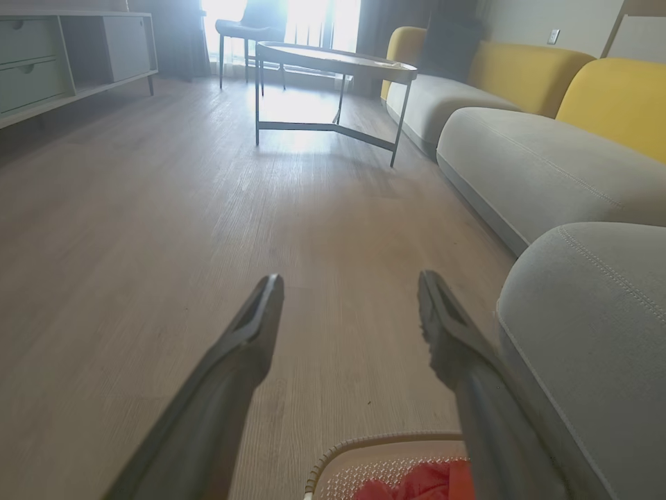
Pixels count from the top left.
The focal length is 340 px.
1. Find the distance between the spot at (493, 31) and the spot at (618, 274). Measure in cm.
349cm
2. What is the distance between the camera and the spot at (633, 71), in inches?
54in
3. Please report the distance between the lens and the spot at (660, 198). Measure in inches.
30in
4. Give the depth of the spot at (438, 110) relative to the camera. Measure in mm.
1776mm
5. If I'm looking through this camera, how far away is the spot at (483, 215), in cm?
128cm
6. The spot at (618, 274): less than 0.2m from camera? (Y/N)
N
